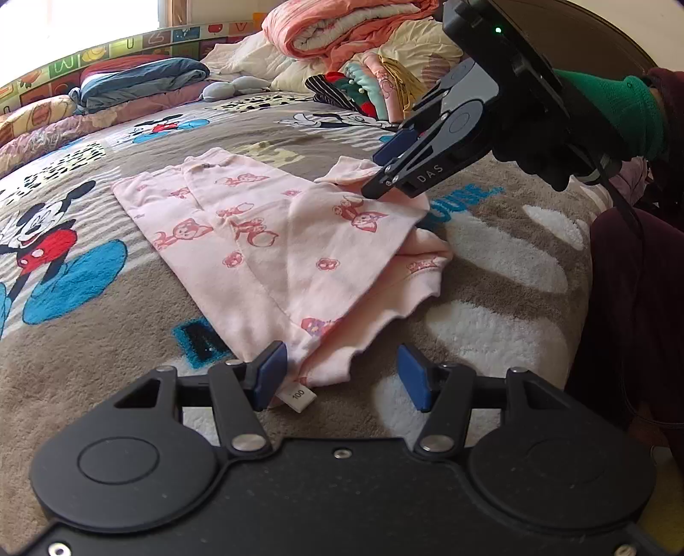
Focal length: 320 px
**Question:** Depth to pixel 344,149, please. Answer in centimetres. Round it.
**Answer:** 42 centimetres.

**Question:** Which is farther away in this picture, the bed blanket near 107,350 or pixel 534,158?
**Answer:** Pixel 534,158.

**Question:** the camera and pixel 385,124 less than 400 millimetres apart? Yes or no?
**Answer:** No.

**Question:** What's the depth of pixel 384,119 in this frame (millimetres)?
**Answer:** 603 millimetres.

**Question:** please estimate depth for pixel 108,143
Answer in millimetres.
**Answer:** 586 millimetres.

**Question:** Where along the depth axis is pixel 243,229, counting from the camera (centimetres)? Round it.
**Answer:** 23 centimetres.

